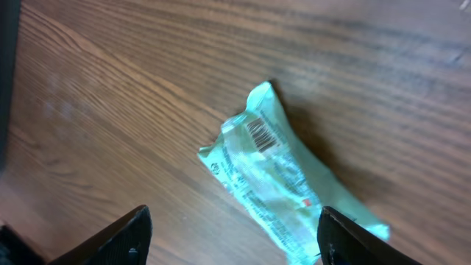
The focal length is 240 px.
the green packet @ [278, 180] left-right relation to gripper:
right
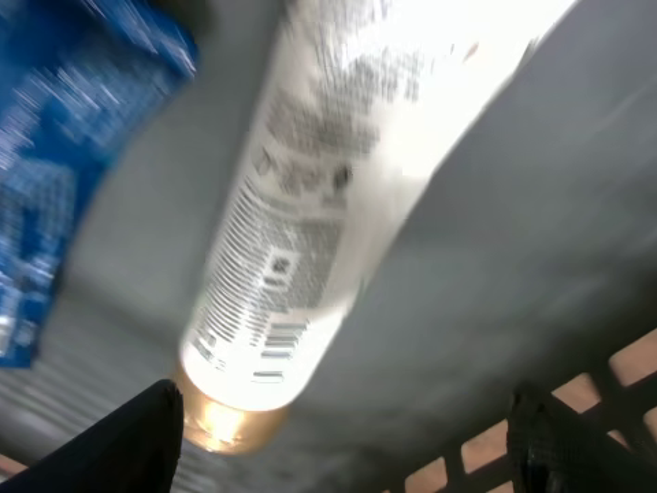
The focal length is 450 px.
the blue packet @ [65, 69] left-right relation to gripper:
left
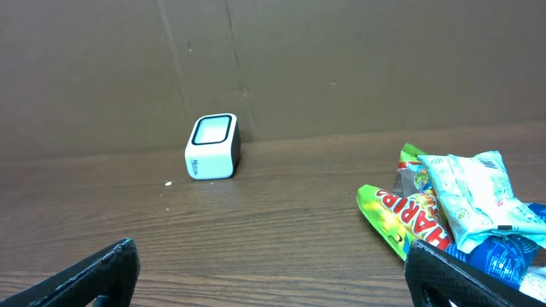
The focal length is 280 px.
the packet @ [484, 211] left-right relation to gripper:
right
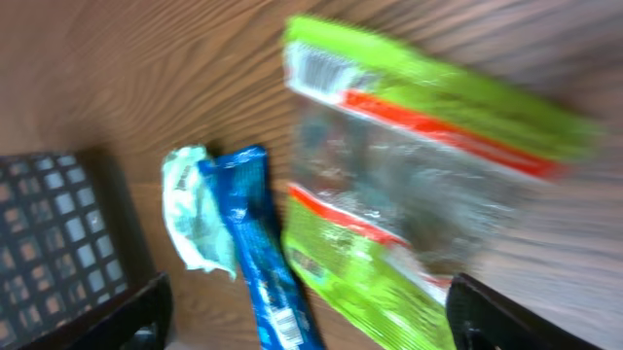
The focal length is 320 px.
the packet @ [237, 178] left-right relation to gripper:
left
